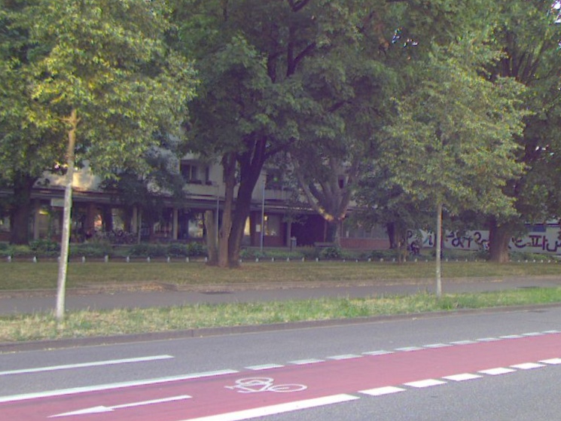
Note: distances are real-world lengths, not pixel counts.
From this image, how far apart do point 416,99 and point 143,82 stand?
12.5 metres

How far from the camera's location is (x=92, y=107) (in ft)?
37.5

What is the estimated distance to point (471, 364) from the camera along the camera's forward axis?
9377 mm

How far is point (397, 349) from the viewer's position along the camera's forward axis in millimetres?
10674

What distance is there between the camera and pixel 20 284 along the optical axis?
55.6 feet

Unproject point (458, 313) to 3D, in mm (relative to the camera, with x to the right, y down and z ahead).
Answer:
(3959, 2216, 16612)

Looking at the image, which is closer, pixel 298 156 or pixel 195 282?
pixel 195 282

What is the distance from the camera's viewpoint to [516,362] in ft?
31.3

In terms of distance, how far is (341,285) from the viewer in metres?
21.7

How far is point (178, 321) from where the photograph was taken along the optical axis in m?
12.8

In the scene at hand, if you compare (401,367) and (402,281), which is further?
(402,281)

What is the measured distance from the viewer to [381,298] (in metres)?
18.6

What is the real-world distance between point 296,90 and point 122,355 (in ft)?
29.9

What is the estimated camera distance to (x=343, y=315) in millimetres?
14692

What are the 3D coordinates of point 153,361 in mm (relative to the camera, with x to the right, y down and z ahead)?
(-1601, 1854, 9393)

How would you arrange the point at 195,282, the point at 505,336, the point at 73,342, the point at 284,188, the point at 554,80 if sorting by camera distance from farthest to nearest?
1. the point at 284,188
2. the point at 554,80
3. the point at 195,282
4. the point at 505,336
5. the point at 73,342

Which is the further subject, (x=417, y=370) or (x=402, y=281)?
(x=402, y=281)

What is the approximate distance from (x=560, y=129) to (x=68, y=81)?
68.5 feet

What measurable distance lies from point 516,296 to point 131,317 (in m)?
11.1

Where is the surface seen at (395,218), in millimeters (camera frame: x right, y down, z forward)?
(4260, 292, 27727)

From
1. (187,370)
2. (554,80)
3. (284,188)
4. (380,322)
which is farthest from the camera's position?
(284,188)

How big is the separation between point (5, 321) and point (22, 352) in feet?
7.27

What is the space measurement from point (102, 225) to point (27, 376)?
178 feet
